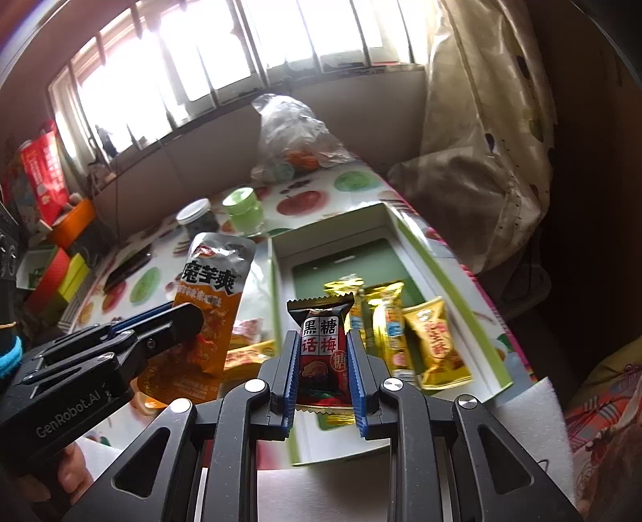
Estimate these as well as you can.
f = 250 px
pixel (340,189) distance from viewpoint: 418 mm.
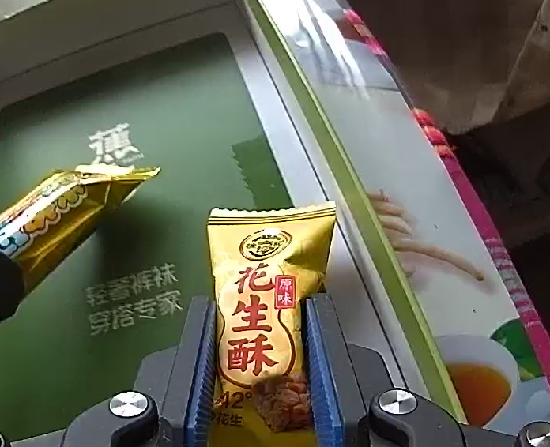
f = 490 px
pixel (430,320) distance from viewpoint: 140 mm.
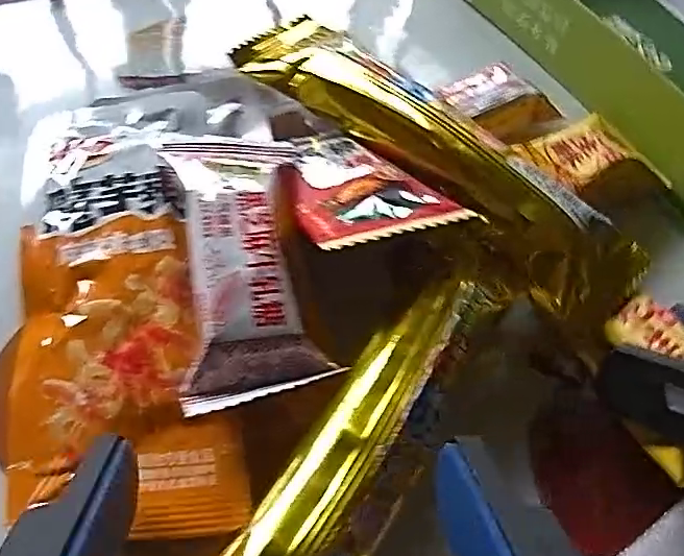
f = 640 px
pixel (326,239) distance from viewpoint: 138 mm.
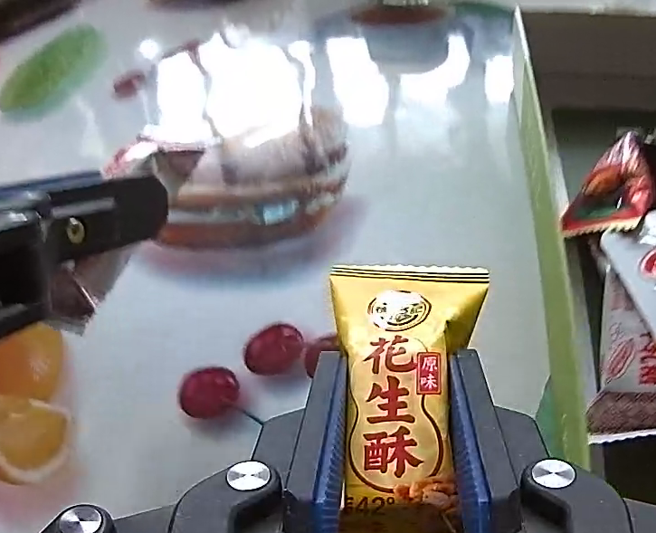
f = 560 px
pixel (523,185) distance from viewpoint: 193 mm.
